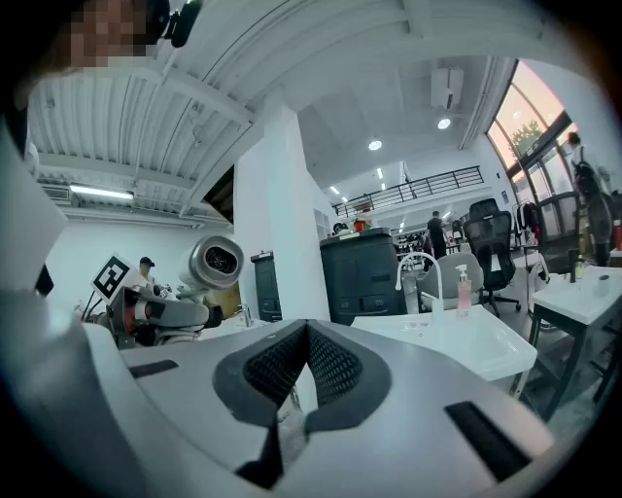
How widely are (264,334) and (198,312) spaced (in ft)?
0.458

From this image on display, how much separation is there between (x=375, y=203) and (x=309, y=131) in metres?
3.949

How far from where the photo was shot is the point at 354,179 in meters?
5.816

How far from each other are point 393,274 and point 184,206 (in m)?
3.751

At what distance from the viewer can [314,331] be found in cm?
9.4

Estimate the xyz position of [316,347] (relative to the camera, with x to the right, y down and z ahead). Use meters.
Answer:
(0.004, 0.070, 0.090)

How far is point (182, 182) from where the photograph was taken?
2.045 m

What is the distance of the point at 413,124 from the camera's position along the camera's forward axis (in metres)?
3.514

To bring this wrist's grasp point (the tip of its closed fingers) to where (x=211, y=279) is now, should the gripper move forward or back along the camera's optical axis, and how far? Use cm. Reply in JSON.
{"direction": "forward", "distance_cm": 4.8}

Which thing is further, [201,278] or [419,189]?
[419,189]

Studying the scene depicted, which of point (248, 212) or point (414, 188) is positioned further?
point (414, 188)

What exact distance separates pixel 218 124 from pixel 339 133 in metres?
4.034

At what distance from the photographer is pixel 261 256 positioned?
1338 mm

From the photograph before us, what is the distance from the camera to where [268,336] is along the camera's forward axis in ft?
0.256

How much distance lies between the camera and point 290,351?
3.25 inches

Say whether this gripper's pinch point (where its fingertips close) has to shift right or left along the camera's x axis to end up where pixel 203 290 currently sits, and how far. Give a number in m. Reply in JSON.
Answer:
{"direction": "left", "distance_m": 0.140}

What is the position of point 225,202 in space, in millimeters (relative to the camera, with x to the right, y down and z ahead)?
(-1775, -917, 2771)

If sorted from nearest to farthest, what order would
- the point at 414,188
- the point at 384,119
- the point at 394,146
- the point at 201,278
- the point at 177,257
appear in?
1. the point at 201,278
2. the point at 177,257
3. the point at 384,119
4. the point at 394,146
5. the point at 414,188

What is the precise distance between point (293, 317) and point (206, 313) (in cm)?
76.2

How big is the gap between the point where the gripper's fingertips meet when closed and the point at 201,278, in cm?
12.7

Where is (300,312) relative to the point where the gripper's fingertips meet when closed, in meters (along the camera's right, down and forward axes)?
(-0.050, 0.335, 0.710)

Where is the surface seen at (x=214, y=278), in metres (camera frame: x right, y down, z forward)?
(-0.116, 0.039, 0.157)

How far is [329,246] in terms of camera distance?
1063 mm

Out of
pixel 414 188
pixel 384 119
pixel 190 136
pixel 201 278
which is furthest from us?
pixel 414 188

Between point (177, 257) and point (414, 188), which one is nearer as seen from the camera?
point (177, 257)

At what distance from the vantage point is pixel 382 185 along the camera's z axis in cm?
585.0

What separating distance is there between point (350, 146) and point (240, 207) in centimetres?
479.9
